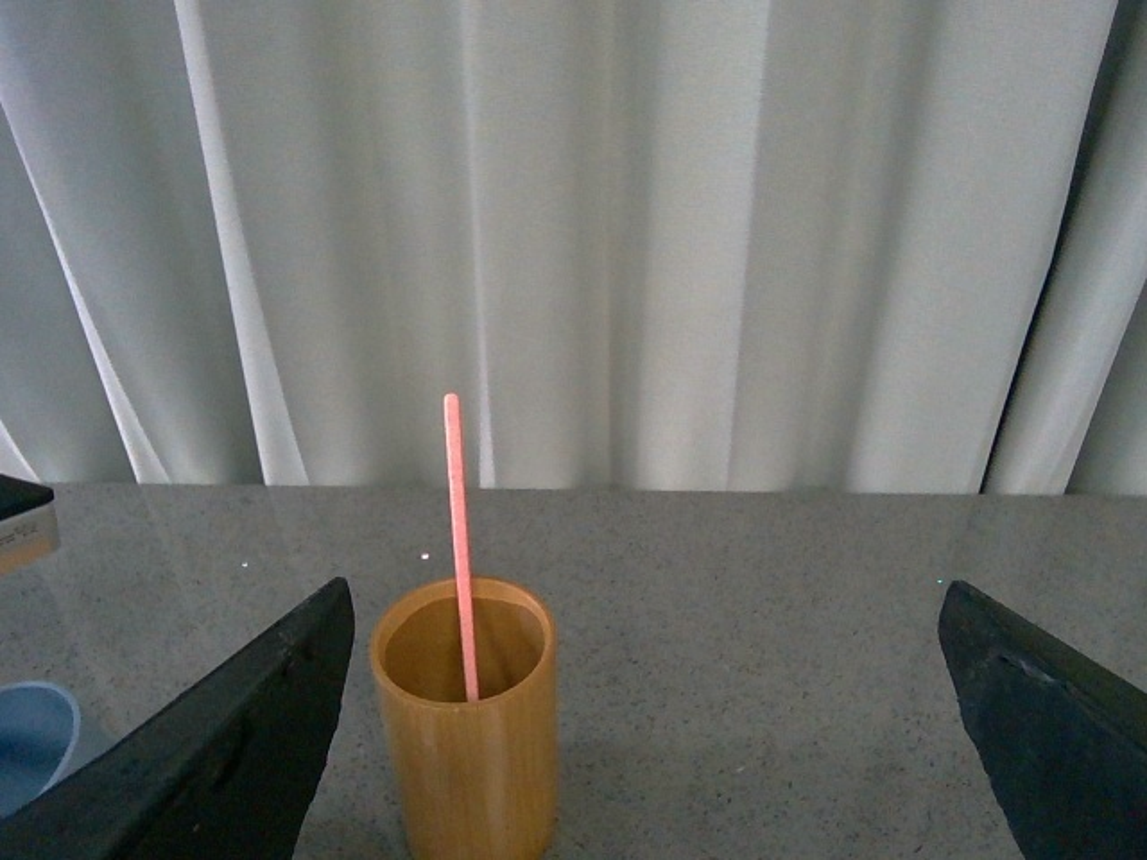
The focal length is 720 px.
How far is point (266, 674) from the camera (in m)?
0.077
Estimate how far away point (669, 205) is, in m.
0.522
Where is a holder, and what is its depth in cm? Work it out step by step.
Location: (463, 742)
Edge pixels: (385, 721), (556, 717)
Span in pixels = sqrt((556 - 385)^2 + (721 - 717)^2) = 171 px
Real span ≈ 7.4 cm
Depth = focal length * real span / span in pixels = 720 * 7.4 / 171 = 31.2 cm
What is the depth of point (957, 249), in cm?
53.1
